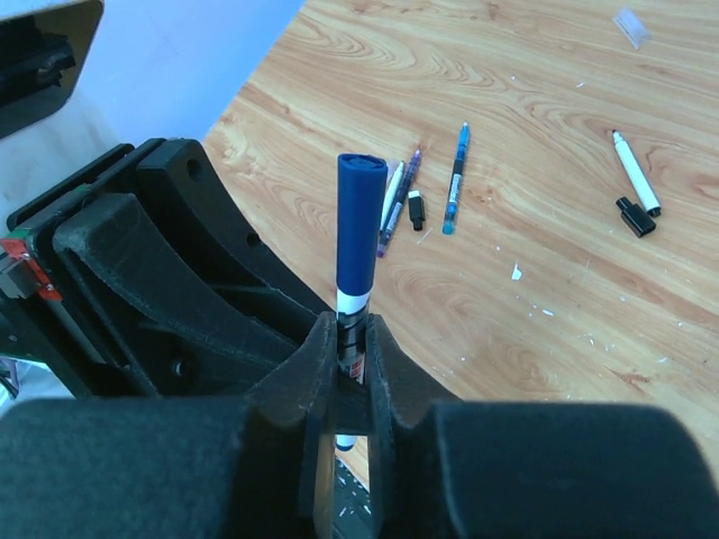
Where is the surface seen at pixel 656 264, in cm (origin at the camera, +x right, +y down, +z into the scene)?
(22.9, -0.2, 32.9)

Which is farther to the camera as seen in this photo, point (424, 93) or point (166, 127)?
point (166, 127)

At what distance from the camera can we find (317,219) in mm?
490

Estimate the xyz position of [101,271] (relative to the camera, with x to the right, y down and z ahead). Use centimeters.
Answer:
(-6.4, 0.1, 10.9)

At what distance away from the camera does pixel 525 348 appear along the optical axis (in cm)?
35.2

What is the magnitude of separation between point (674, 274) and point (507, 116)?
20.6cm

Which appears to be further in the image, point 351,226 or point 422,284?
point 422,284

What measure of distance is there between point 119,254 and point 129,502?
9.7 centimetres

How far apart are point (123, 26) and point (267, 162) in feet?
0.821

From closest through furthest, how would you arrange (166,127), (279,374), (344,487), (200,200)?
(279,374) → (200,200) → (344,487) → (166,127)

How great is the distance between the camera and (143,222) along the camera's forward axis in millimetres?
119

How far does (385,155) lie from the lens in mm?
476

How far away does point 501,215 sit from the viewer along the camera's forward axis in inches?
15.61

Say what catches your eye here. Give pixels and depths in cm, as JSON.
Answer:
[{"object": "white pen", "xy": [636, 173], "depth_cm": 34.9}, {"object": "bluish pens", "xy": [455, 180], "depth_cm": 42.0}, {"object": "blue cap", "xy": [360, 225], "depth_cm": 10.9}]

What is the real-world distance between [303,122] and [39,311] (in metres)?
0.472

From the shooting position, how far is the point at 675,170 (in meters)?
0.344

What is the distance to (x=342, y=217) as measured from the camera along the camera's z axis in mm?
109

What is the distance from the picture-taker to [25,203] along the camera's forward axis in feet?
0.386
